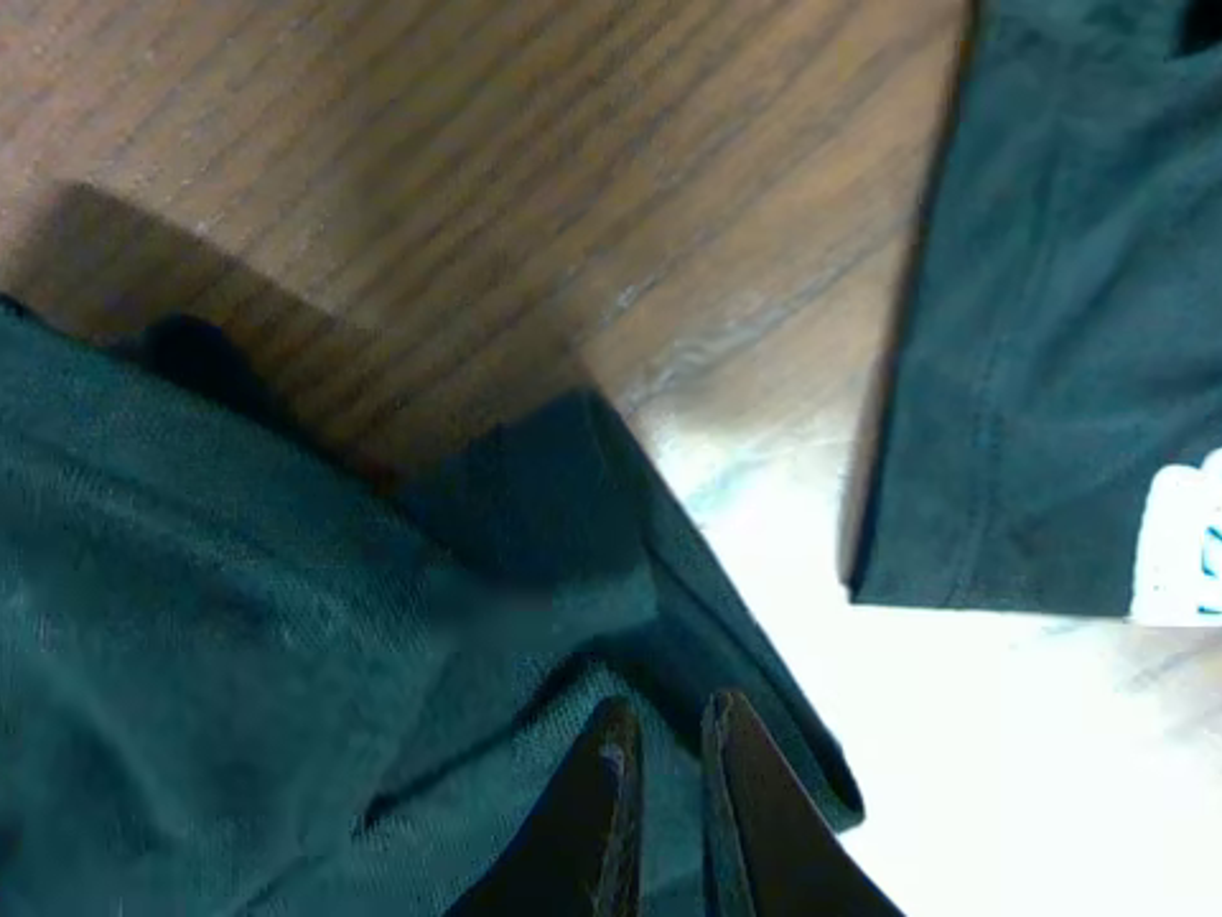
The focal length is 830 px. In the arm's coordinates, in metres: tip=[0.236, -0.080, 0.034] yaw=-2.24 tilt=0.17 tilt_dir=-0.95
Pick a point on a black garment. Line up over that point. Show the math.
Black garment: pixel (1202, 289)
Spot straight below the gripper: (655, 594)
Offset right in the picture ≈ 0.085 m
Offset up in the picture ≈ 0.051 m
Picture right, in the arm's axes = (cos(yaw), sin(yaw)) = (cos(-2.24), sin(-2.24)) = (-0.620, -0.784)
Picture up, in the arm's axes = (-sin(yaw), cos(yaw)) = (0.784, -0.620)
Move = offset right * picture right + offset up * picture up = 0.085 * (-0.620, -0.784) + 0.051 * (0.784, -0.620) = (-0.013, -0.098) m
New position = tip + move = (0.236, -0.080) + (-0.013, -0.098) = (0.223, -0.178) m
Distance to move = sqrt((-0.013)^2 + (-0.098)^2) = 0.099 m
Lined up to begin with (within 0.02 m)? 0.099 >= 0.02, so no
